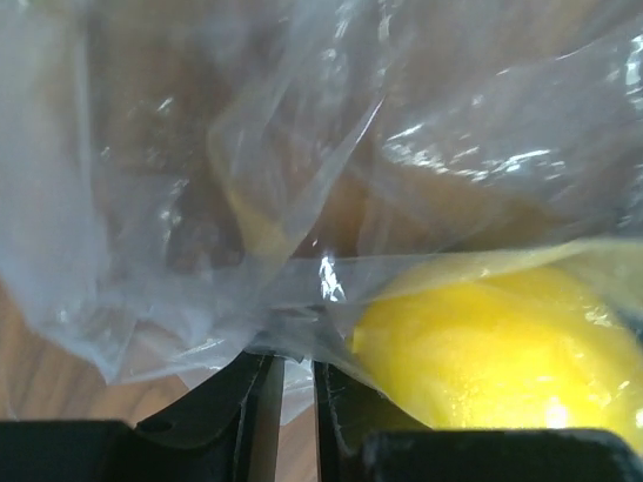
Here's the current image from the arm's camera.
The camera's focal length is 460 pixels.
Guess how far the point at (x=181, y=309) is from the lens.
The point at (x=181, y=309) sits about 128 millimeters away.
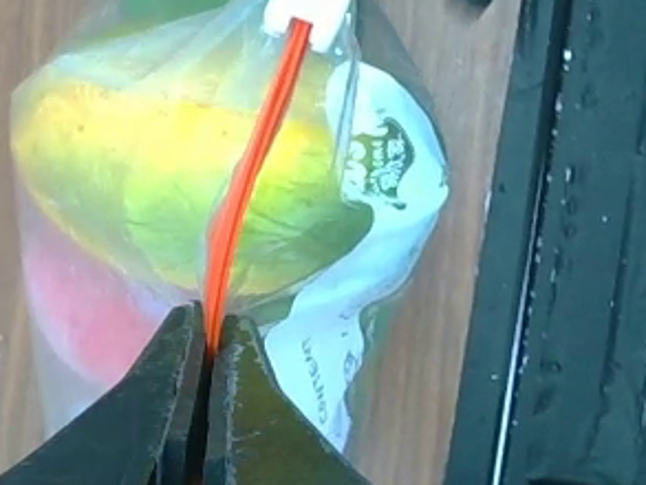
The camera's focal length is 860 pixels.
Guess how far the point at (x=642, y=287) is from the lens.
The point at (x=642, y=287) sits about 429 millimeters away.
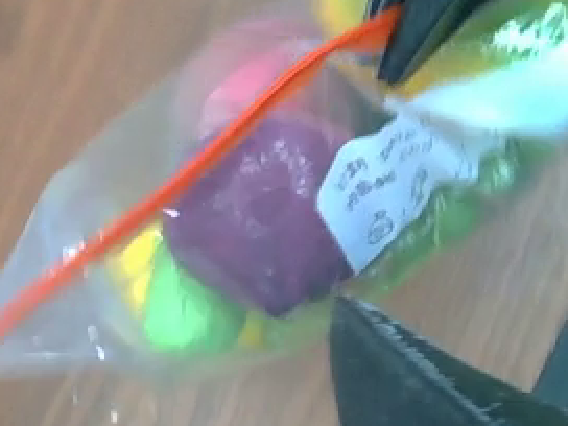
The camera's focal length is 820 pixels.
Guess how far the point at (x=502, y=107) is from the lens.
The point at (x=502, y=107) sits about 234 millimeters away.
